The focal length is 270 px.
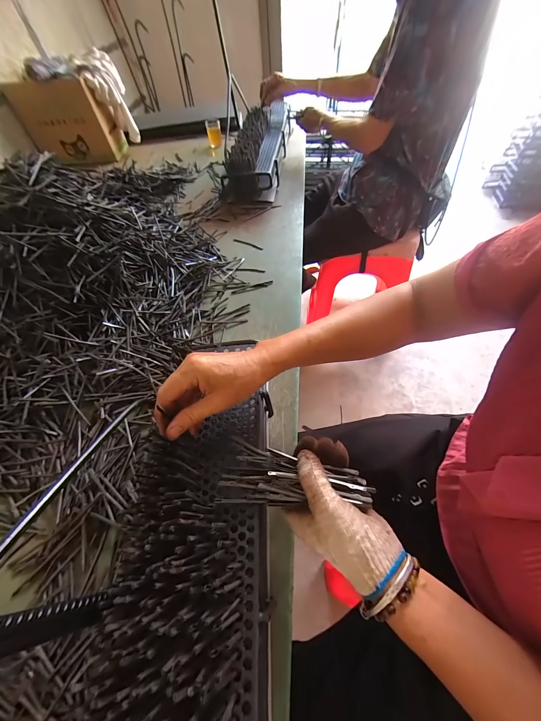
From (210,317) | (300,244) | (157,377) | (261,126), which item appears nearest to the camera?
(157,377)

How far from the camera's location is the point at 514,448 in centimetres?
22.2

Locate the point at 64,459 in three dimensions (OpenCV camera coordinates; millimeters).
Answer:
(-321, 155, 417)

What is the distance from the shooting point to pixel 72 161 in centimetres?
111.2

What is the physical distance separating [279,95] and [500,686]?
1.451 m

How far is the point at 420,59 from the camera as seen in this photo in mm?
544

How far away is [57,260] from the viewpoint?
0.509m

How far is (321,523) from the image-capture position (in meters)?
0.235

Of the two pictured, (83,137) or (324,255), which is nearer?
(324,255)

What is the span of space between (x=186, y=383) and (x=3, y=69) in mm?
1562

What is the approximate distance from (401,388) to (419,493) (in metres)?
0.799

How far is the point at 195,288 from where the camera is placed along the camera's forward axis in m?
0.603

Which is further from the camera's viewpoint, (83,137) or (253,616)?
(83,137)

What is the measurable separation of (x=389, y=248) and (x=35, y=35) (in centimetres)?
165.6

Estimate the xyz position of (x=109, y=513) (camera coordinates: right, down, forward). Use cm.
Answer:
(-21.5, 20.4, 35.7)

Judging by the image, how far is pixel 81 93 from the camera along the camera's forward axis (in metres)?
0.943

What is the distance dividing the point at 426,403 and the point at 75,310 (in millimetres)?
1181

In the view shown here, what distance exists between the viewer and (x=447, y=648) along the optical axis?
196mm

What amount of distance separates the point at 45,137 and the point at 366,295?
5.078 ft

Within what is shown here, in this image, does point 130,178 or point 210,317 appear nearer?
point 210,317

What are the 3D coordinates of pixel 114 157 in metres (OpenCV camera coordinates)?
(-0.649, -0.843, 1.110)

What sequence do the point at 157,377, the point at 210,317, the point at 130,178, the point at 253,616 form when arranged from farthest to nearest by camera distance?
1. the point at 130,178
2. the point at 210,317
3. the point at 157,377
4. the point at 253,616

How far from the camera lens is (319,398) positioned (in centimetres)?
107.2
